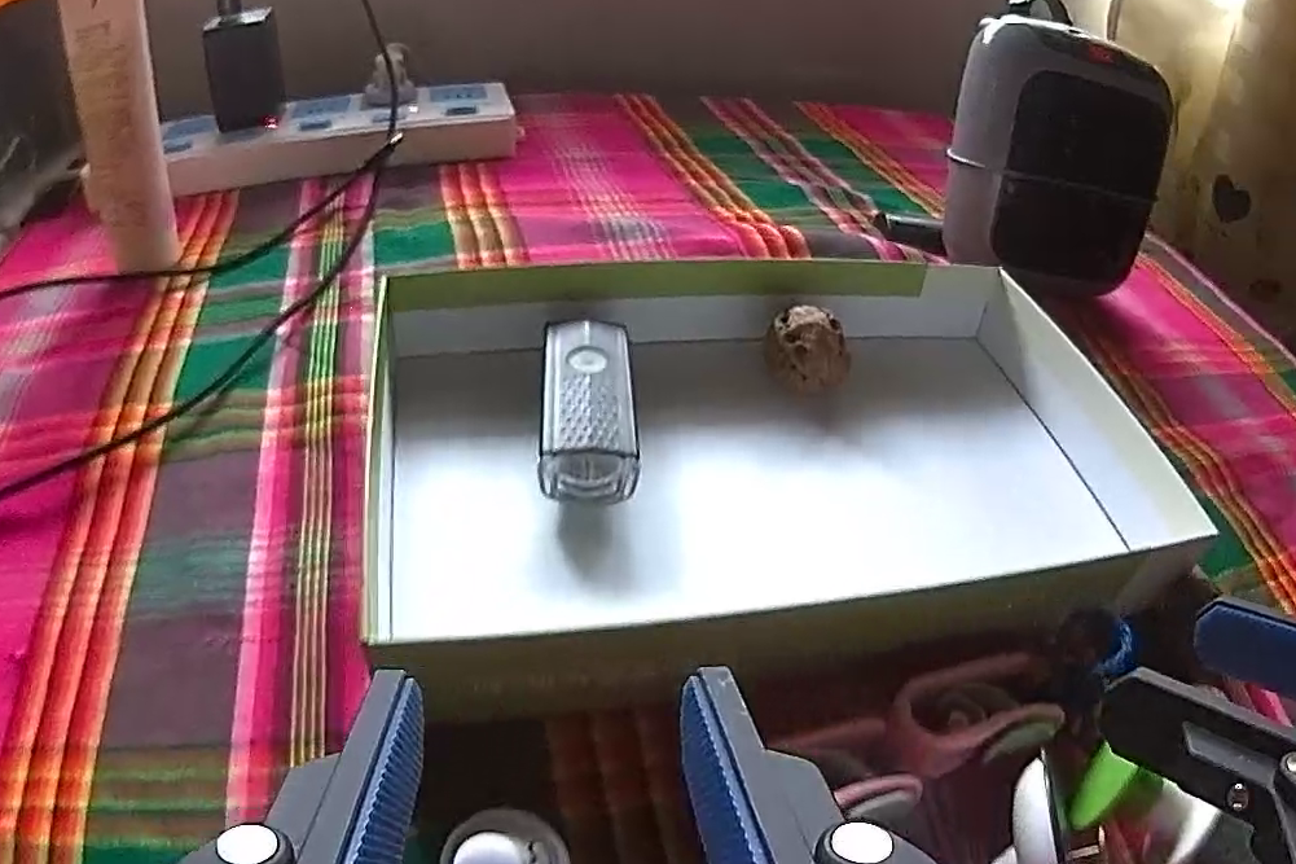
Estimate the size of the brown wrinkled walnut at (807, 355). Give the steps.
Actual span ~ 2.9 cm
Endpoints: (791, 308), (819, 391)
Apparent span = sqrt((819 - 791)**2 + (391 - 308)**2) = 88 px
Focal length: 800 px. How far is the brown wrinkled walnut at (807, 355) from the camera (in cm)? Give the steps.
Depth = focal length * actual span / apparent span = 800 * 2.9 / 88 = 26.4 cm
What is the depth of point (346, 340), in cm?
28.4
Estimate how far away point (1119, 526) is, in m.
0.22
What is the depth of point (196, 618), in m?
0.20
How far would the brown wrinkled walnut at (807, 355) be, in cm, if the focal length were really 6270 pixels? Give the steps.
Depth = focal length * actual span / apparent span = 6270 * 2.9 / 88 = 206.6 cm
